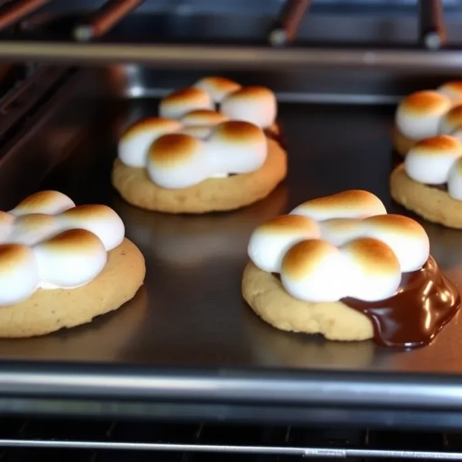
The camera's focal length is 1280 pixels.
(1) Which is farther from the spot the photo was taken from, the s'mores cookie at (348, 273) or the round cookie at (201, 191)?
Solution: The round cookie.
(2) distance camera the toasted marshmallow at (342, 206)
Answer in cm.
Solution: 56.7 cm.
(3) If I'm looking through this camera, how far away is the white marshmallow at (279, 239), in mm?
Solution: 547 mm.
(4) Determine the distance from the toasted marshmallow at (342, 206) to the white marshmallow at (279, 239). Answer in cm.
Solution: 3.6 cm.
